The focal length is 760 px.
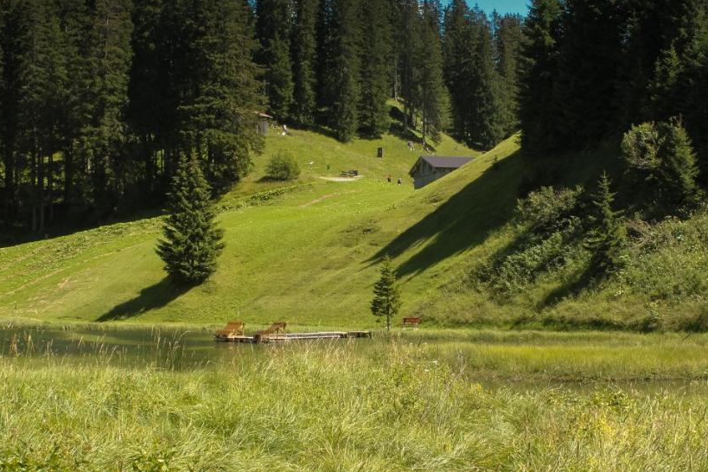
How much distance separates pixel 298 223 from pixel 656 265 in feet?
109

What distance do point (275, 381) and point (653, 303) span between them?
25.0 m

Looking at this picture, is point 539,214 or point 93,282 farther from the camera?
point 93,282

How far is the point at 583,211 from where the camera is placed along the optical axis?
41753 mm

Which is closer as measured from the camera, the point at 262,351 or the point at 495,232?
the point at 262,351

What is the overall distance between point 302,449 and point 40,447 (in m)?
2.74

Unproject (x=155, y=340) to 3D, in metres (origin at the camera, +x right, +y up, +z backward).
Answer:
(-9.05, -4.79, -35.38)

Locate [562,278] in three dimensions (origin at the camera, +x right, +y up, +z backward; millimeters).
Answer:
(10807, -2217, -38758)

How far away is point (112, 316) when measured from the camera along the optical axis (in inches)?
2102

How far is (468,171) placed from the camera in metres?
61.7

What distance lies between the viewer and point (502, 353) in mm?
24547

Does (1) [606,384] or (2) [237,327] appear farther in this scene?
(2) [237,327]

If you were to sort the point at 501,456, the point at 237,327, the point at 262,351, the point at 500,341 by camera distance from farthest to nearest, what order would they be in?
1. the point at 237,327
2. the point at 500,341
3. the point at 262,351
4. the point at 501,456

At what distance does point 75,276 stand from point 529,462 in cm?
5941

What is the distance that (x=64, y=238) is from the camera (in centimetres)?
7475

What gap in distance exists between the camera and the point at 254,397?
11.4 m

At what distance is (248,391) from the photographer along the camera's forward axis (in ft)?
39.8

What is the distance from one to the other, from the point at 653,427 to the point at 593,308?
27889 millimetres

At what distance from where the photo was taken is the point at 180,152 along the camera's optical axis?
80151 mm

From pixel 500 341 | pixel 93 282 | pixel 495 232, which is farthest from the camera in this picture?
pixel 93 282

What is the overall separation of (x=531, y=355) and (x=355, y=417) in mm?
14234

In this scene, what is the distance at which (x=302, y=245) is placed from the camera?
57830mm

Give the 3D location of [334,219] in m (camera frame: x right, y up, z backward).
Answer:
(-1.56, 1.33, -61.90)
